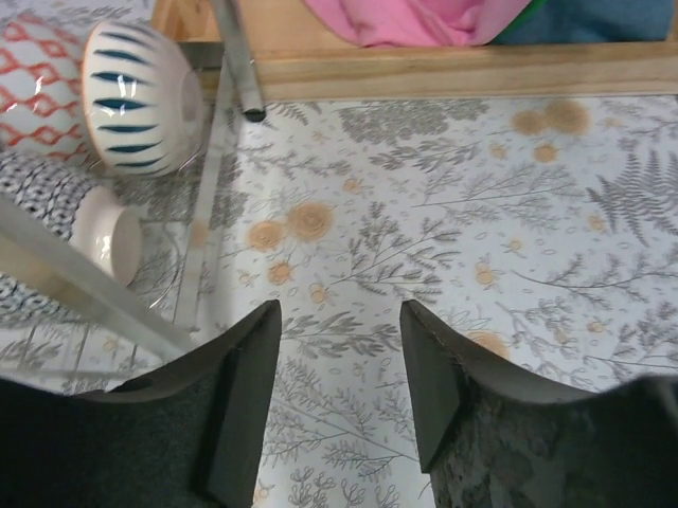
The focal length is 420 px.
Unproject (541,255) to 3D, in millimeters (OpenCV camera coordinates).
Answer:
(169, -3, 349)

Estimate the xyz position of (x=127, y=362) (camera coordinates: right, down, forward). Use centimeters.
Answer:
(-16.7, 8.0, 31.9)

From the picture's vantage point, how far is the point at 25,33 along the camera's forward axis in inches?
10.67

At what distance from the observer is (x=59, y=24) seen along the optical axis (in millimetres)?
484

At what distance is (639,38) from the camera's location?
0.380 metres

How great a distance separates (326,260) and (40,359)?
23.8 cm

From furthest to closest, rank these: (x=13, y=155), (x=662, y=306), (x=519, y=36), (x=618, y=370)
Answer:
(x=519, y=36) > (x=662, y=306) > (x=618, y=370) > (x=13, y=155)

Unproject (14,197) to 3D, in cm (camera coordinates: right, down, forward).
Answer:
(-17.7, -3.3, 22.0)

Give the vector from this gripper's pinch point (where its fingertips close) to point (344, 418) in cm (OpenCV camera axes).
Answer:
(0.2, 9.7, 15.0)

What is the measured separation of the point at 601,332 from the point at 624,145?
19.6cm

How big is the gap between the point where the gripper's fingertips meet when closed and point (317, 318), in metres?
0.185

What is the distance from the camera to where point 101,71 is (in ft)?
0.843

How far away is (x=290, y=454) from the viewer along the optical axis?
0.290 m

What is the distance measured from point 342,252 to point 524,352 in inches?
6.47

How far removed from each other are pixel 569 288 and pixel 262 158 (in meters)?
0.295

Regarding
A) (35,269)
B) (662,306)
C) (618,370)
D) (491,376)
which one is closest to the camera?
(491,376)

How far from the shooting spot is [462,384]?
0.078 meters

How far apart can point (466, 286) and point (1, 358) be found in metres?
0.374

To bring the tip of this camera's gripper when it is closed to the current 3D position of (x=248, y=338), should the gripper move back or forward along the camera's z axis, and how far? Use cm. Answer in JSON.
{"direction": "back", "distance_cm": 4.5}

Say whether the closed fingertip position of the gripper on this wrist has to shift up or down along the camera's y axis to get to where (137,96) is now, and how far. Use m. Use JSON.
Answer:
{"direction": "up", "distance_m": 0.123}

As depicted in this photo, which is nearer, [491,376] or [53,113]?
[491,376]

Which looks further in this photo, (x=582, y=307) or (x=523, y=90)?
(x=523, y=90)

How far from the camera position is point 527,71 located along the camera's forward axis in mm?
392

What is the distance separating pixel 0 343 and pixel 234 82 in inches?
11.48

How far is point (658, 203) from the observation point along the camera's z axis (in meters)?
0.368

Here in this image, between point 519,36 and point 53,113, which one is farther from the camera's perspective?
point 519,36

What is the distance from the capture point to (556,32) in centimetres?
39.3
